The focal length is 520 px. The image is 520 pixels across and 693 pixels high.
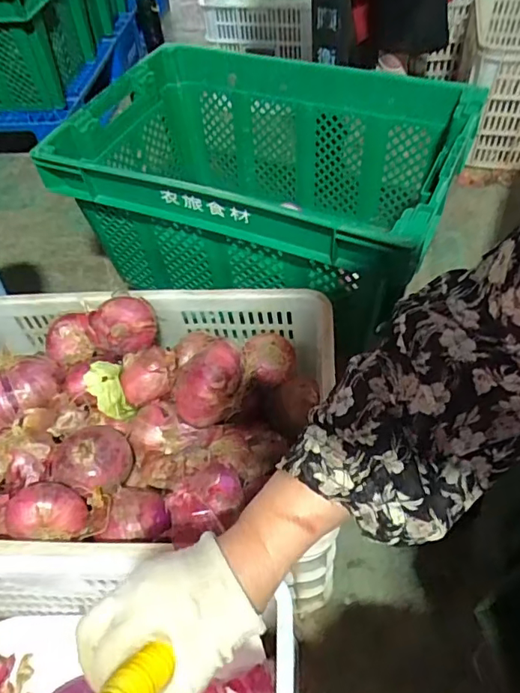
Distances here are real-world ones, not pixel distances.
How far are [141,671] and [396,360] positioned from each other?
246mm

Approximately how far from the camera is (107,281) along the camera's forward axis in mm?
1211

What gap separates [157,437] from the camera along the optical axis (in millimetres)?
648

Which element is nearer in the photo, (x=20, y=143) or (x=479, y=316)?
(x=479, y=316)

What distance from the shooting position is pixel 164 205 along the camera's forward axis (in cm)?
76.5

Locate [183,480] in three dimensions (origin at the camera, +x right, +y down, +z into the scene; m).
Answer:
(-0.093, 0.162, 0.633)

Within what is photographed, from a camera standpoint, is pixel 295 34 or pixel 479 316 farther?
pixel 295 34

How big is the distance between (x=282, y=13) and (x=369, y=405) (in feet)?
5.032

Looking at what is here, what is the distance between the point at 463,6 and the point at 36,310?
1.449 m

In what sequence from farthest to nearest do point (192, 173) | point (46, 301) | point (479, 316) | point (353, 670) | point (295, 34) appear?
point (295, 34) > point (192, 173) > point (46, 301) > point (353, 670) > point (479, 316)

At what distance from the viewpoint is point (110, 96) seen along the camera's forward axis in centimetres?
93.7

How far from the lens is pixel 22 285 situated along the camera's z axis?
50.65 inches

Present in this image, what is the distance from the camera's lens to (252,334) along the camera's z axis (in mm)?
784

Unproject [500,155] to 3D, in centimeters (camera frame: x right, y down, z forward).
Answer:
(60.9, -48.4, 131.8)

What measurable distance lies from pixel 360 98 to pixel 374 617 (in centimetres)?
82.4

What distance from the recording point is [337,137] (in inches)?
37.96

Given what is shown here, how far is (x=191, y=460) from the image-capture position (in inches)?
24.85

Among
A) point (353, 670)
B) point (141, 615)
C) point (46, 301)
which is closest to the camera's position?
point (141, 615)

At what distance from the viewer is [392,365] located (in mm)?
363

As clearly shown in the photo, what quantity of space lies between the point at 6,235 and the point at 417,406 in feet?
4.421

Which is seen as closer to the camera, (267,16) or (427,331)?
(427,331)

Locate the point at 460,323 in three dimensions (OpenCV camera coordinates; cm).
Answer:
(13.4, -1.5, 35.0)

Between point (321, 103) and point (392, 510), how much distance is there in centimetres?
80.6
